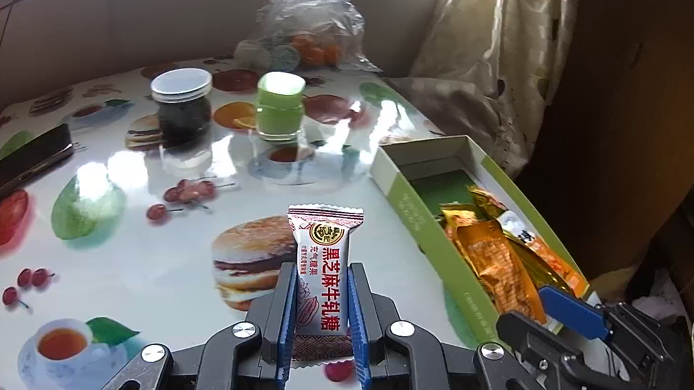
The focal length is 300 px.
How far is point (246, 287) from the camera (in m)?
0.206
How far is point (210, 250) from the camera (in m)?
0.221
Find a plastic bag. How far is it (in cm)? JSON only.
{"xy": [311, 27], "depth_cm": 41.3}
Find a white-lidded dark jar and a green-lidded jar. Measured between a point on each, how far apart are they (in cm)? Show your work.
White-lidded dark jar: at (179, 90), depth ≈ 27.1 cm
Green-lidded jar: at (278, 95), depth ≈ 28.9 cm
Difference in the image plane ≈ 10.4 cm
Depth difference = 28.9 - 27.1 = 1.8 cm
Distance = √(difference in the image plane² + depth difference²) = √(10.4² + 1.8²) = 10.6 cm
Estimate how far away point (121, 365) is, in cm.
14.3
